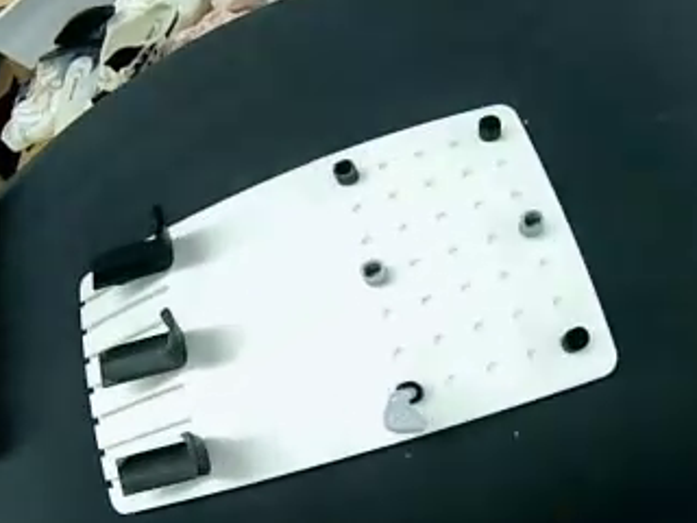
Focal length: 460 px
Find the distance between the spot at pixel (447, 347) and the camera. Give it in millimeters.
209mm from the camera.
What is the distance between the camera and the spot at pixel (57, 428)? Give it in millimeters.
Looks like 272mm.
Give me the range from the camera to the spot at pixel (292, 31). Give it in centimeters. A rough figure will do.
32cm, roughly.
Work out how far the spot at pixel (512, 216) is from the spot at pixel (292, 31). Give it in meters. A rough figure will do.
~0.22m
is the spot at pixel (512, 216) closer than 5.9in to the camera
No
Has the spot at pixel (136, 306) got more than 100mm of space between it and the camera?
Yes
